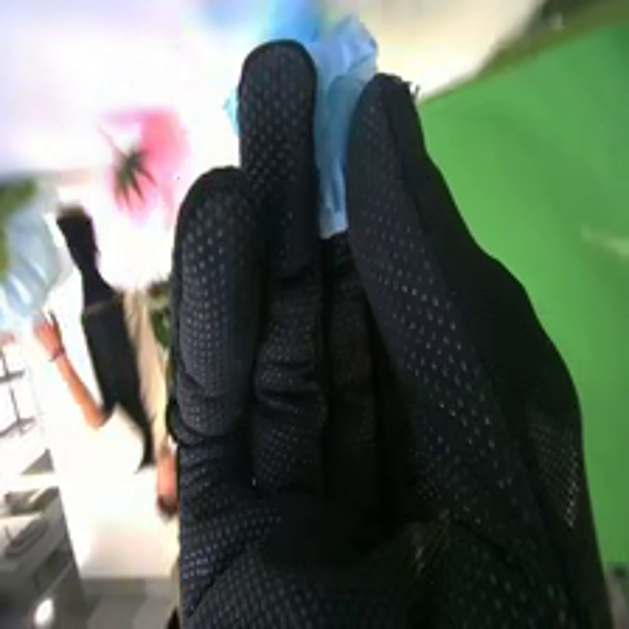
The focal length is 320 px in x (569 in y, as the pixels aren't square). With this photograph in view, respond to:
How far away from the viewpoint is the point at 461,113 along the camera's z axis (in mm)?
1034

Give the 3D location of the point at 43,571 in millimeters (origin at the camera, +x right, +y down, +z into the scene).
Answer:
(-2852, 1518, 3278)

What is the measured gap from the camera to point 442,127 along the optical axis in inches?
41.62

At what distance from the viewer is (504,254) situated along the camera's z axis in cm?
107.4

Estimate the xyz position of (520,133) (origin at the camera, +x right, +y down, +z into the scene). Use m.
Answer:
(0.642, -0.318, 0.994)

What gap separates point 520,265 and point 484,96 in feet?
1.12

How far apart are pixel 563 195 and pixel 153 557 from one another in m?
3.34

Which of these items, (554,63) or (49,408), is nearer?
(554,63)

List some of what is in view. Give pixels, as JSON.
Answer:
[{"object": "pink flower", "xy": [158, 141]}]

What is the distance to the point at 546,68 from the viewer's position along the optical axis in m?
0.94

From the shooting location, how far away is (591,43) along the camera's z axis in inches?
35.83

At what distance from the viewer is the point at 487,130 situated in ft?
3.35

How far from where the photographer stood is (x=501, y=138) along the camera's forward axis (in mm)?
1013

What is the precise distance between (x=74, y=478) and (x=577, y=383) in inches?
145.91

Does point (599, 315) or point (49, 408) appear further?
point (49, 408)

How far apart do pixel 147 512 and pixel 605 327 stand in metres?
3.23

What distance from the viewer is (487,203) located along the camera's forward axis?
3.470ft
